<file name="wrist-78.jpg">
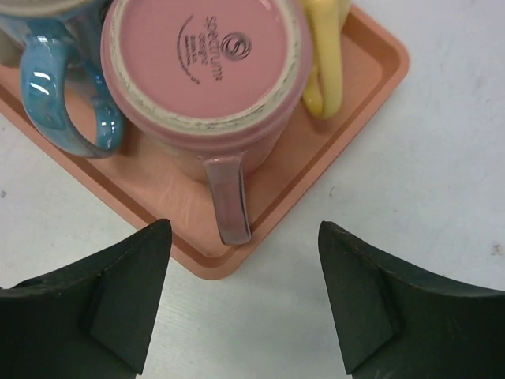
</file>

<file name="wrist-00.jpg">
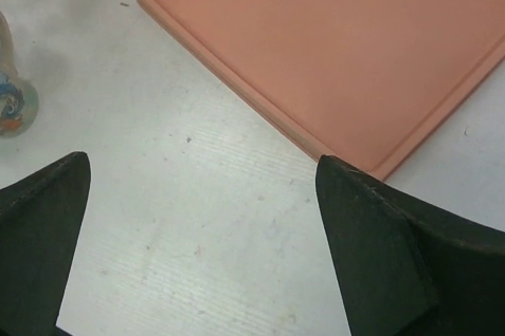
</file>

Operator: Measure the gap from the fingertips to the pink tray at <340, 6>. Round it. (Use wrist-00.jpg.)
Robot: 32 cm
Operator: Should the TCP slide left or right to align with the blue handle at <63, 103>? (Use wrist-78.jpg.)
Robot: Left
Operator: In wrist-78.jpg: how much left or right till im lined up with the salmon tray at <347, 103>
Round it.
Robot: Right: 8 cm
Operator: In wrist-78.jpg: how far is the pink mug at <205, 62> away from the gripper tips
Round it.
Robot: 7 cm
